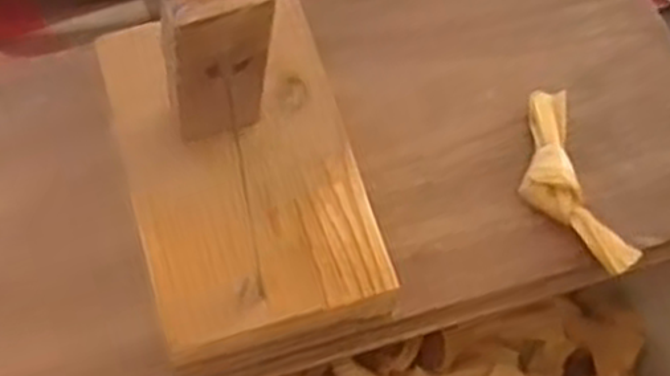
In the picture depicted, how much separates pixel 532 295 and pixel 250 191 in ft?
0.395

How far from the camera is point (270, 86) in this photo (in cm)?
41.2

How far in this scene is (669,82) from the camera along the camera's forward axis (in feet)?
1.450

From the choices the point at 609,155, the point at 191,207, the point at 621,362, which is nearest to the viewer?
the point at 191,207

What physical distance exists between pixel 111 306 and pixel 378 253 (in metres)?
0.107

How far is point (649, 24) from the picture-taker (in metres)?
0.447

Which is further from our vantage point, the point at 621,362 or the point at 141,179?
the point at 621,362

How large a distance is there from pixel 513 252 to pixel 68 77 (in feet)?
0.649

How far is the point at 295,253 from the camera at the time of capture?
38.4 centimetres

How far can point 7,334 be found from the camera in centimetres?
38.9

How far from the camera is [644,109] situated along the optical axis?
17.20 inches

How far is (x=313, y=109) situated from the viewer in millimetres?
411

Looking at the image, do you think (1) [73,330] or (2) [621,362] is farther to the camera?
(2) [621,362]

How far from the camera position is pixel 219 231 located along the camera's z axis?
0.385 m

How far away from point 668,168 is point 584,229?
0.052 meters

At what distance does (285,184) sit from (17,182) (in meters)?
0.113

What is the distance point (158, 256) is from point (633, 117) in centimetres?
20.5

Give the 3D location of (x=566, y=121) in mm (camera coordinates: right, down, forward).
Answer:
(94, -27, 428)

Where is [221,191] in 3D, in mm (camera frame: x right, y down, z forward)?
(-44, 1, 393)

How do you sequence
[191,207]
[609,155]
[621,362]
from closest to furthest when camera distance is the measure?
1. [191,207]
2. [609,155]
3. [621,362]

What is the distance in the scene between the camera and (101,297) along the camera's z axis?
0.398 m

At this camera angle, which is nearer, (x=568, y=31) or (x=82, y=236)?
(x=82, y=236)

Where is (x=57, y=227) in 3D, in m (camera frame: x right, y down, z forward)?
(-0.113, 0.016, 0.406)
